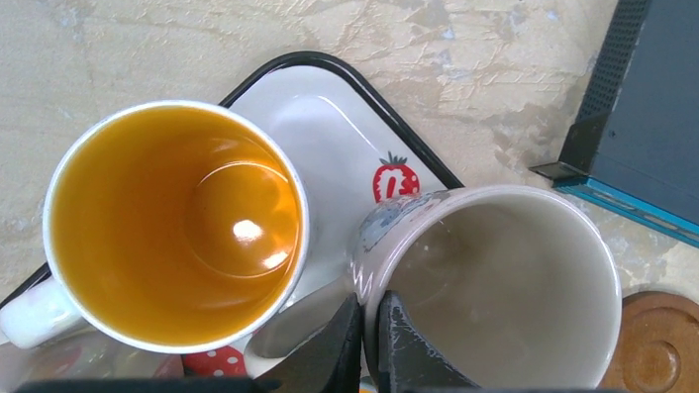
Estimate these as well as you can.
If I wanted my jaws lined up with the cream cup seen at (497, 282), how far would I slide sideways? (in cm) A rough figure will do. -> It's 5 centimetres to the right.
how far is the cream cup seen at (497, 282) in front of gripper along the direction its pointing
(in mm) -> 31 millimetres more.
